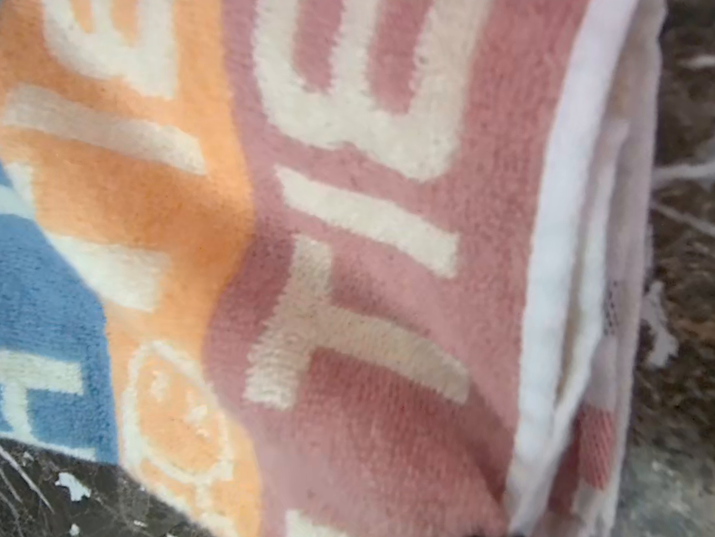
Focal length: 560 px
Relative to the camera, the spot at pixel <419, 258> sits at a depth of 0.097 m.
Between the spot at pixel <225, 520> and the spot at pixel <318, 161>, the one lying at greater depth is the spot at pixel <225, 520>.
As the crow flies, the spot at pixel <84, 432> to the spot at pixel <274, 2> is 0.127 m.
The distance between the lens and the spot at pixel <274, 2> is 0.099 m.
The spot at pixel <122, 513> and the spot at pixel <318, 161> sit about 0.182 m from each other.
